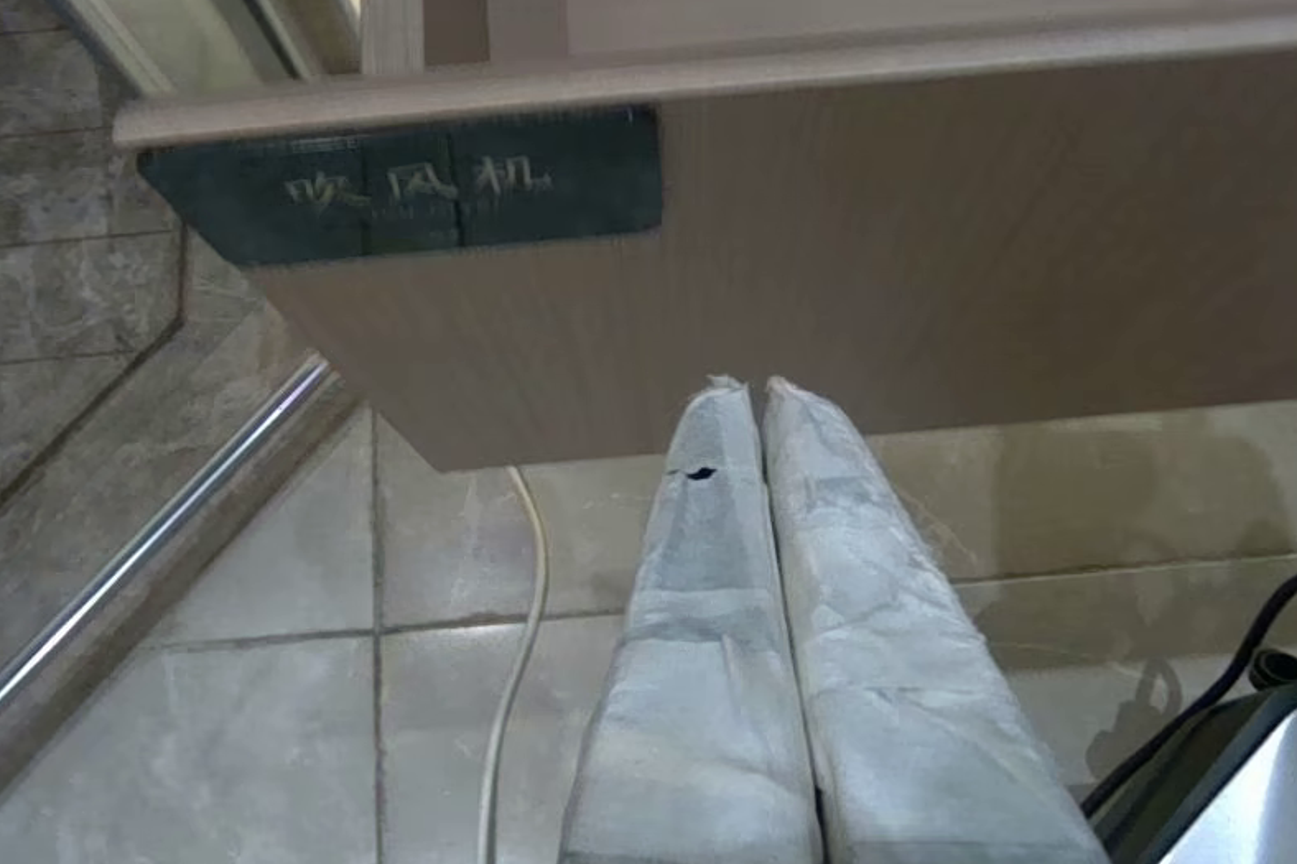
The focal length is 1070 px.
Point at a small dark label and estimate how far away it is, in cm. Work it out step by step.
Pixel: (497, 181)
Opposite edges: (175, 210), (659, 169)
Size in pixels = √((659 − 175)² + (210 − 169)²) = 486 px
Actual size ≈ 9.7 cm
Depth = focal length × actual size / size in pixels = 1070 × 9.7 / 486 = 21.4 cm
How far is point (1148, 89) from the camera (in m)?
0.203
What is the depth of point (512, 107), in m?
0.193
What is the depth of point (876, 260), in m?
0.263
